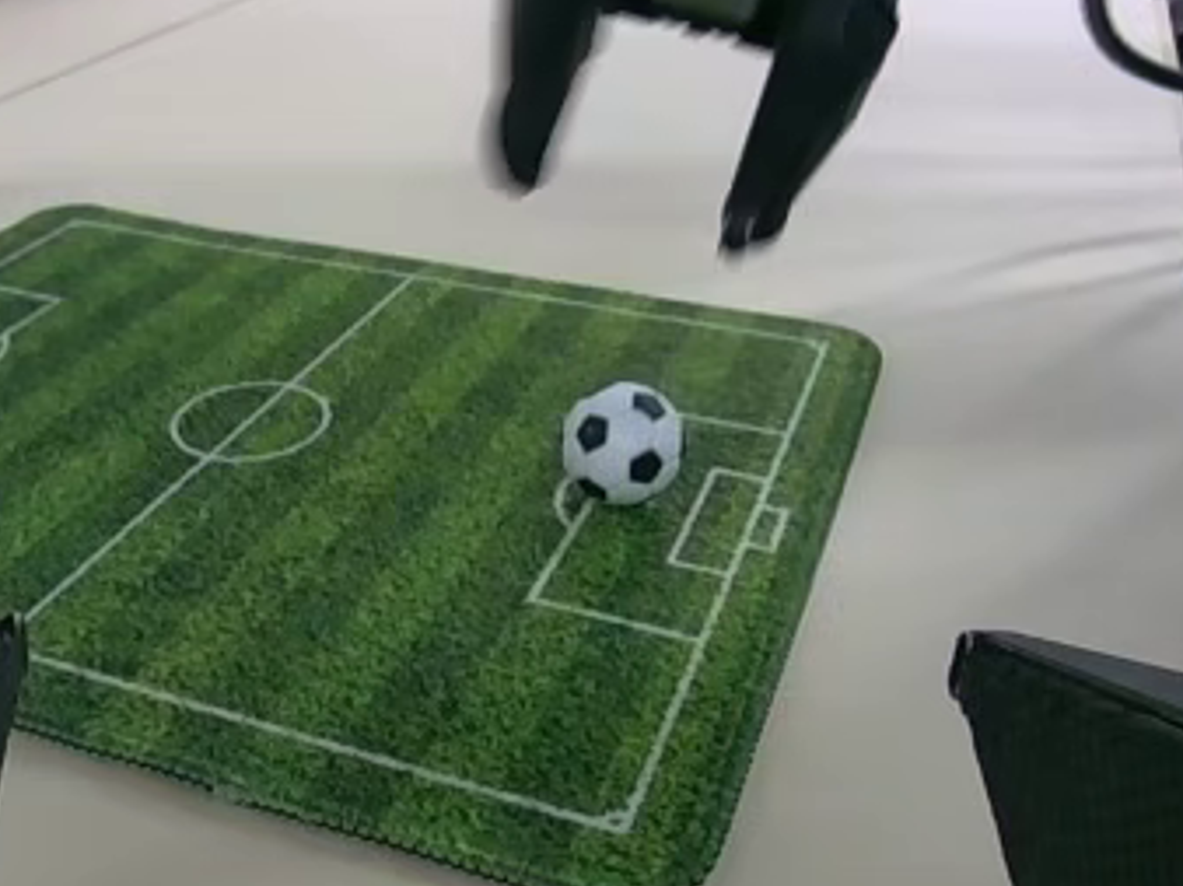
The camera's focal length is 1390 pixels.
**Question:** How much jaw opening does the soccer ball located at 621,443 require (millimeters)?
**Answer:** 23 mm.

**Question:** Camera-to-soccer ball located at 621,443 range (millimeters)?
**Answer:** 254 mm.

